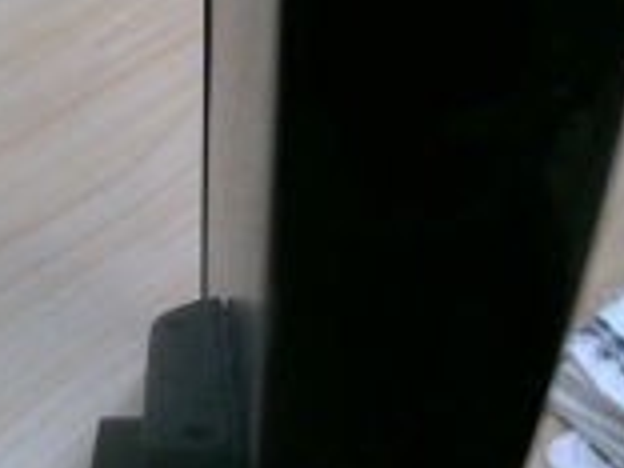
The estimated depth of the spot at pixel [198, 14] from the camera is 15.2 in.
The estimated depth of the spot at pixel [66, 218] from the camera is 11.8 in.
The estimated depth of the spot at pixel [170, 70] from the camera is 14.2 in.
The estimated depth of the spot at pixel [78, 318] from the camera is 10.9 in.
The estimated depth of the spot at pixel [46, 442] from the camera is 9.7 in.
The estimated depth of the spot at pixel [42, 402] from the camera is 10.0 in.
